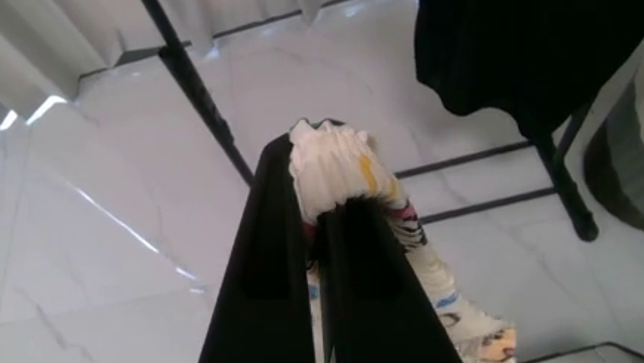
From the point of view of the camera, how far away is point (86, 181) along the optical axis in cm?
149.0

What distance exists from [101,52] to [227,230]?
2.833 ft

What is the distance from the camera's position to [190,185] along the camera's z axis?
1.424 metres

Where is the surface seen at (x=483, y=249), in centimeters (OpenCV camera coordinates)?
(38.2, 16.2, 121.6)

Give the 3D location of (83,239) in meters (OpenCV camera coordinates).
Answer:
(-0.727, 0.178, 1.391)

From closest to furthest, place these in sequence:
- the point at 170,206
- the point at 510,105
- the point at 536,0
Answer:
the point at 536,0 → the point at 510,105 → the point at 170,206

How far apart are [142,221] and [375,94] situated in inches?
31.49

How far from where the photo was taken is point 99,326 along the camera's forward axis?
1.259 meters

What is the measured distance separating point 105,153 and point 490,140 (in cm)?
118.8

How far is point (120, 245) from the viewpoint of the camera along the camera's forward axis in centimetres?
136.4

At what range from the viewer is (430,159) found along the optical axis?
1.345m

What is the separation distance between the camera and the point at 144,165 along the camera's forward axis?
148.6 centimetres

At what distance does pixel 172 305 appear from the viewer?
1.256m

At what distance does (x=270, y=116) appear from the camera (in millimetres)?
1499

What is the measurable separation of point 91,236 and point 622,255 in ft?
4.558

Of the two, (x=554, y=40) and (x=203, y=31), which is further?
(x=203, y=31)

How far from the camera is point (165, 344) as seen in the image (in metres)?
1.211

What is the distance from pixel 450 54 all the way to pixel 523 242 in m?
0.539

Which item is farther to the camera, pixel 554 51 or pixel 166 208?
pixel 166 208

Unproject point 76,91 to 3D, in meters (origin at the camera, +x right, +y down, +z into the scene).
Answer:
(-0.917, -0.337, 1.678)

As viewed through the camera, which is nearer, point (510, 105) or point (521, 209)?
point (510, 105)

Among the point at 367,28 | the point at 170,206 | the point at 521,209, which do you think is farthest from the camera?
the point at 367,28

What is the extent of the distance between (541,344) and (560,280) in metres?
0.152
